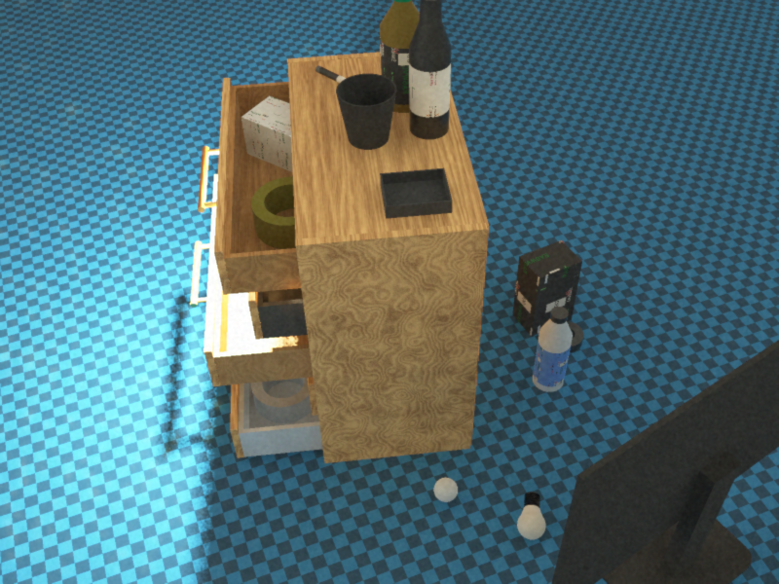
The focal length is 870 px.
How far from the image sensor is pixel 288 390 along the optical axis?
1602mm

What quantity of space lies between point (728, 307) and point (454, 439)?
0.664 m

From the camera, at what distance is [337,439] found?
146.2 centimetres

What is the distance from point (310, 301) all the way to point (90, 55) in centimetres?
163.2

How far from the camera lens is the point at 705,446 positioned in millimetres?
1111

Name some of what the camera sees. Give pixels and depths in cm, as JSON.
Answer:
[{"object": "ball", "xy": [445, 490], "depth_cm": 142.4}, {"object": "bottle", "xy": [552, 351], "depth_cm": 152.7}]

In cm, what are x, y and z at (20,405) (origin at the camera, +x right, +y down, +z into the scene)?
(-68.6, 21.1, 161.2)

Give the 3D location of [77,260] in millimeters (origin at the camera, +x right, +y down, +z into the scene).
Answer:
(-680, -69, 1887)

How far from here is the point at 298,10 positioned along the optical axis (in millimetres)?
2657

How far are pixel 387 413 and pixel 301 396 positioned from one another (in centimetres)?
18.6

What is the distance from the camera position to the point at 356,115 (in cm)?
123.6

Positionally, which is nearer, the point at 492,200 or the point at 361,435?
the point at 361,435

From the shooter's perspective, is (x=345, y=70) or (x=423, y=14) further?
(x=345, y=70)

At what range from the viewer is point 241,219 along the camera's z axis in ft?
4.371

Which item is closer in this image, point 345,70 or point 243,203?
point 243,203

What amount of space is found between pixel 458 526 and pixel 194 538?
0.431 metres

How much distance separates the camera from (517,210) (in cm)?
197.2

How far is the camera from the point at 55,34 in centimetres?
258.4
